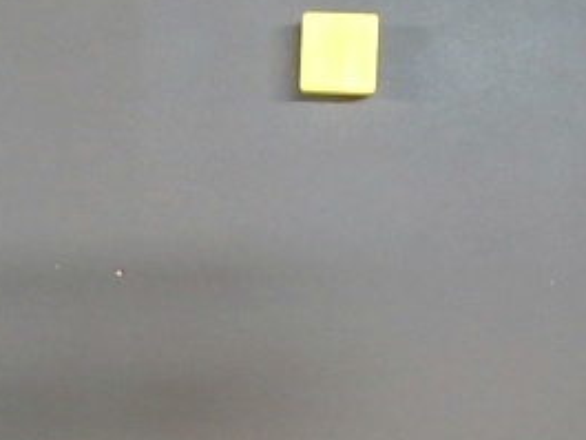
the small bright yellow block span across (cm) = 4.8
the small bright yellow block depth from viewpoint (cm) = 54.6
